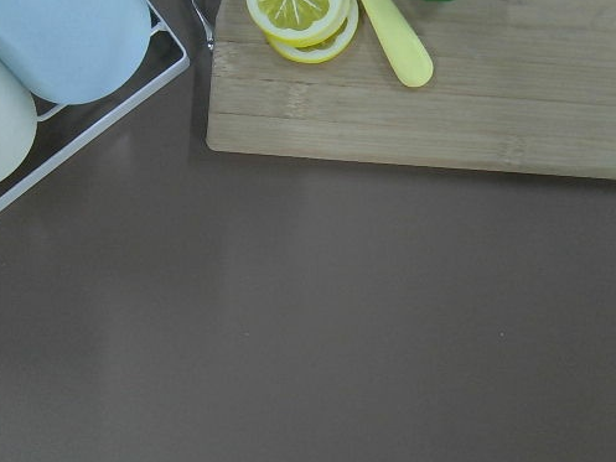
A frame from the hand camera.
How far is the spot at <384, 25> from where the picture was taken?
Options: 65.7 cm | 35.1 cm
35.1 cm

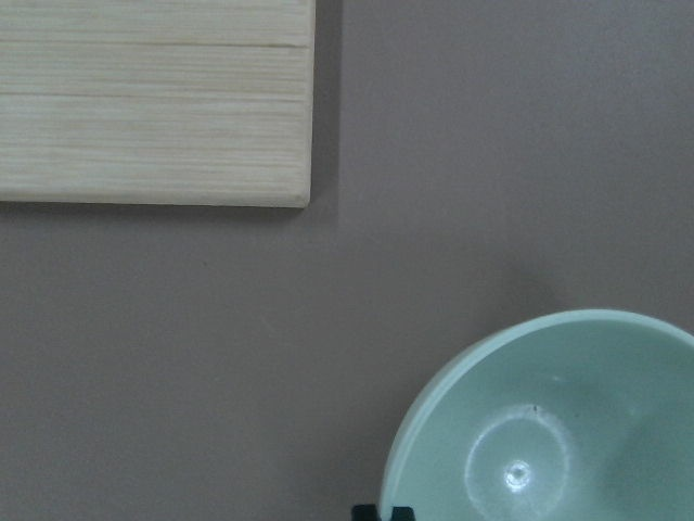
How far is the spot at <316, 455> from where the picture was taken?
Options: 21.3 cm | 13.5 cm
21.3 cm

